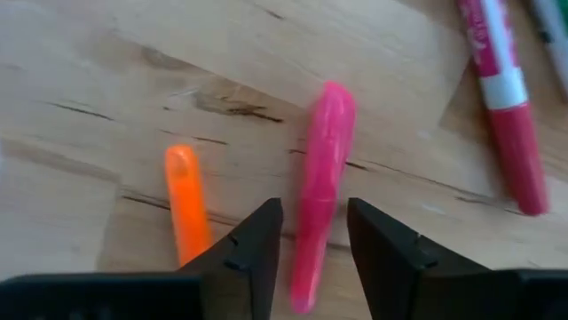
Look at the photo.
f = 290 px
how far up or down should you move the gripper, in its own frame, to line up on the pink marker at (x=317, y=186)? I'd say 1.3 centimetres up.
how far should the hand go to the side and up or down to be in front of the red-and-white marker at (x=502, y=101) Needs 6.4 centimetres to the right and 4.0 centimetres up to point at the red-and-white marker at (x=502, y=101).
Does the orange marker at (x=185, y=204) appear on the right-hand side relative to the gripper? No
